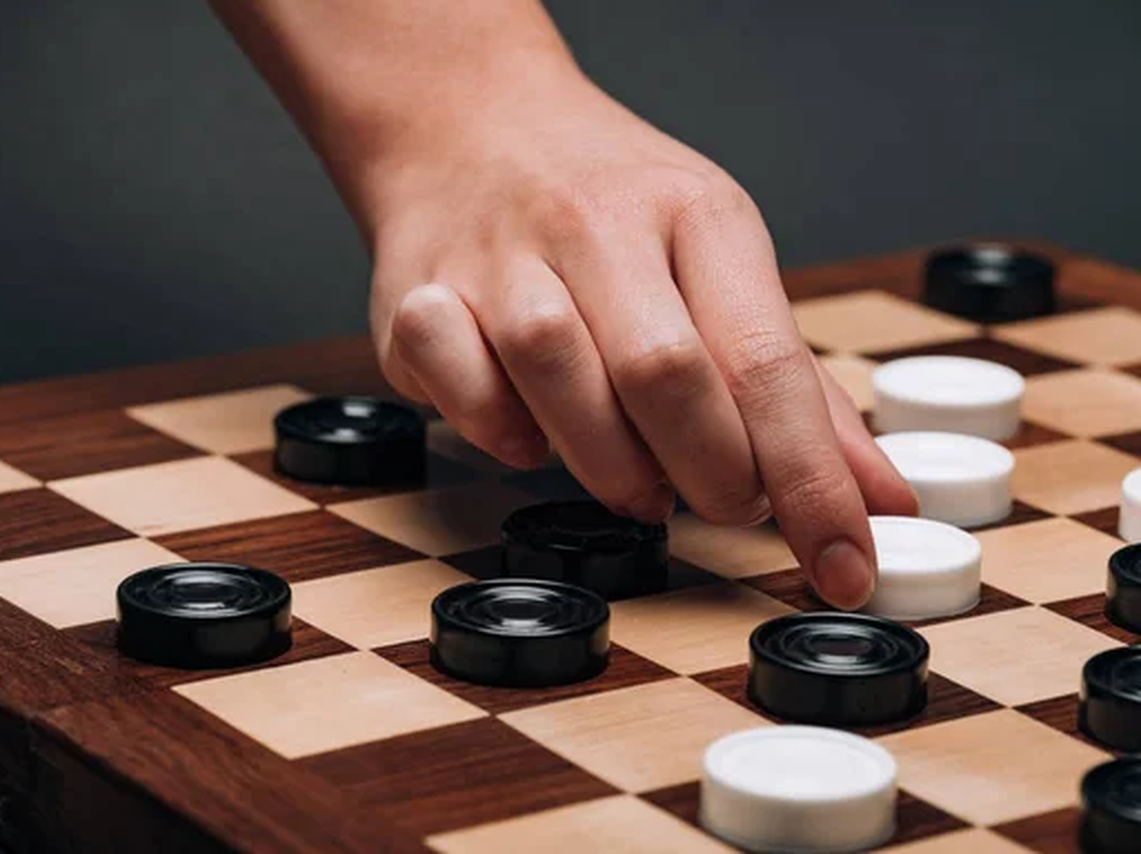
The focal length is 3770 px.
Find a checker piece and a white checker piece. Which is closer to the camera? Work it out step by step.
Checker piece: pixel (837, 670), depth ~ 64.0 cm
White checker piece: pixel (948, 396), depth ~ 81.6 cm
Depths: 64.0 < 81.6
Answer: checker piece
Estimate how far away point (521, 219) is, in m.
0.743
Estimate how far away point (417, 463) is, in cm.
78.6
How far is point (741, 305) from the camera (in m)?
0.713
